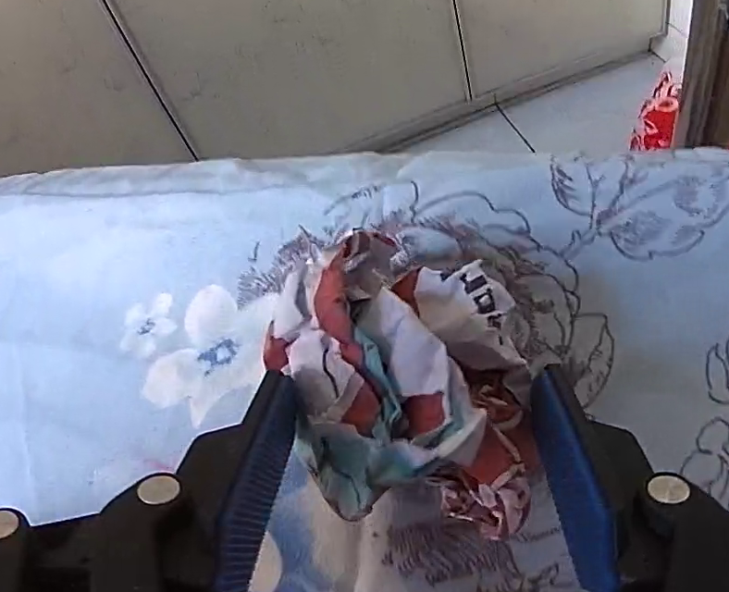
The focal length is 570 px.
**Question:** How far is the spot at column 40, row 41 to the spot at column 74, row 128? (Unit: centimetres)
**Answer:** That's roughly 13.2 cm.

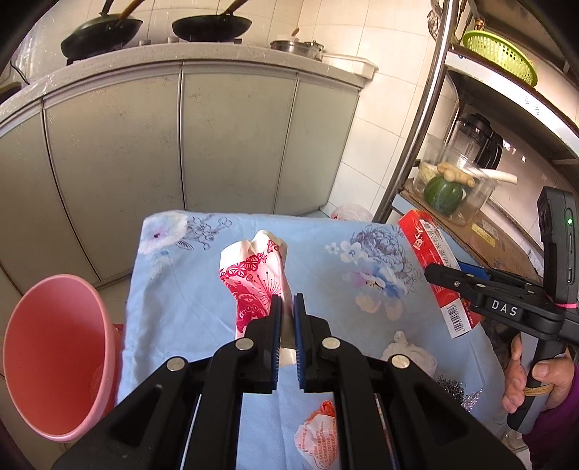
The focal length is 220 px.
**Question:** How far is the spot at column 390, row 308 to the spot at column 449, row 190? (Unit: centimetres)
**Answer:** That's roughly 32.7 cm.

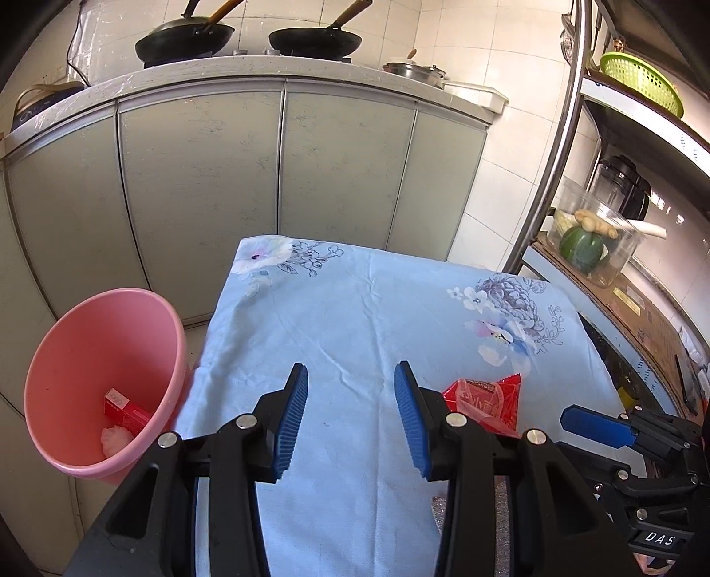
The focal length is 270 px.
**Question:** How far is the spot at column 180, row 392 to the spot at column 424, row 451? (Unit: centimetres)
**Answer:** That's roughly 19.7 cm.

